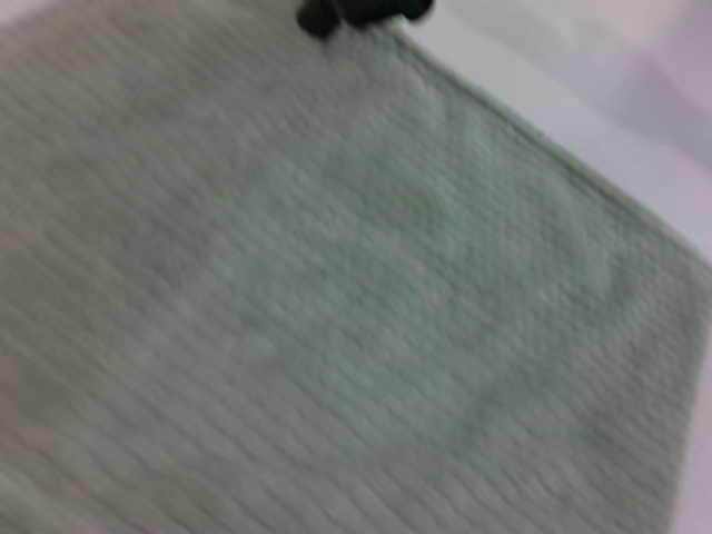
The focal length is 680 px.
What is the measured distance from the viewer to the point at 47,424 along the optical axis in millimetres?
237

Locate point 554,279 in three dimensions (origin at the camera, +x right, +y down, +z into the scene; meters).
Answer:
(0.111, 0.005, 0.367)

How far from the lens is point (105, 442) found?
0.790 ft

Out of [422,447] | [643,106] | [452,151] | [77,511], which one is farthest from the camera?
[643,106]

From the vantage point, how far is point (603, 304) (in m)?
0.370

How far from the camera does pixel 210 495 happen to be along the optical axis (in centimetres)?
24.4

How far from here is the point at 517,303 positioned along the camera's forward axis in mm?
348

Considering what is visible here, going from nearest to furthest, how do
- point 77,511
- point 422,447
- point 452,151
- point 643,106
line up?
point 77,511 < point 422,447 < point 452,151 < point 643,106

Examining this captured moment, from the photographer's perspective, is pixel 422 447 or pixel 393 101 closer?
pixel 422 447

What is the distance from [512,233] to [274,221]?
0.451 feet

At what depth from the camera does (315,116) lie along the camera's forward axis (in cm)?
36.5

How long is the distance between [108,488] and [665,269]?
1.078 feet

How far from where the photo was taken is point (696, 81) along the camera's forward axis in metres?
0.585

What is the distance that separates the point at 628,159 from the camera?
0.477 metres

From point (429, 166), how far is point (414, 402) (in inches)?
5.62

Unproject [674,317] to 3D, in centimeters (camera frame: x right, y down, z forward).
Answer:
(18.5, 2.7, 38.8)

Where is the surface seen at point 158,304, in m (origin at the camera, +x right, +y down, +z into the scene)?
(-0.077, 0.014, 0.276)

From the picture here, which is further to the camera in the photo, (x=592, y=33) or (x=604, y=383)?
(x=592, y=33)

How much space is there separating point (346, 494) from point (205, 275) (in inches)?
4.23

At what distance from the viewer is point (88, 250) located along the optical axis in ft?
0.905

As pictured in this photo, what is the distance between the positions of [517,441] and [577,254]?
12.8cm

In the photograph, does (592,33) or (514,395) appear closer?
(514,395)

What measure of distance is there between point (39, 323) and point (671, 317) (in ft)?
1.068
